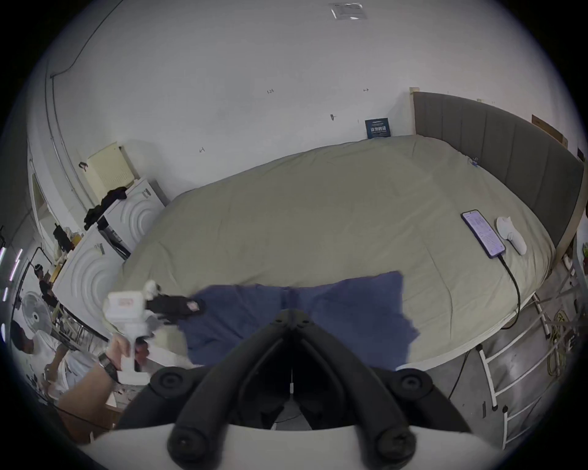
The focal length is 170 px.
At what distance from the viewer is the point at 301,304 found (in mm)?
302

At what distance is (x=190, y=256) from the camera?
0.561m

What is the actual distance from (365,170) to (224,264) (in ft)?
2.056

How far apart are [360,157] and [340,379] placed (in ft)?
2.886

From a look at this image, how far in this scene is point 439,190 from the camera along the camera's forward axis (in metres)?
0.428

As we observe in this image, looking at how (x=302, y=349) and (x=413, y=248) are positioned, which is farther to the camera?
(x=413, y=248)

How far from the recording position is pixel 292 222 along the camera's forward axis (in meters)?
0.529

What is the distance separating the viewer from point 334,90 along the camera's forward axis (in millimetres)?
835

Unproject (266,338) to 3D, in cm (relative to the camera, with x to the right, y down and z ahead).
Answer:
(-1.3, 5.0, 7.5)

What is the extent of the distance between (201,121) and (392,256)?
1.385 metres

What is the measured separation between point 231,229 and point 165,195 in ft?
4.422

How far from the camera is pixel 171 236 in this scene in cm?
73.7

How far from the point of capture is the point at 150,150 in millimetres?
1057

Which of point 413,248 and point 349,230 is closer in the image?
point 413,248

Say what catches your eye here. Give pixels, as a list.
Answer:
- grey headboard (497, 145)
- phone (483, 236)

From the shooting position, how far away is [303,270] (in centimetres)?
39.1

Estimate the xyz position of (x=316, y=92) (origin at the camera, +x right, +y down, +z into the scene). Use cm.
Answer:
(14.0, -90.3, 85.5)

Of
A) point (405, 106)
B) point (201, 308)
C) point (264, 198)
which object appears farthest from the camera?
point (405, 106)
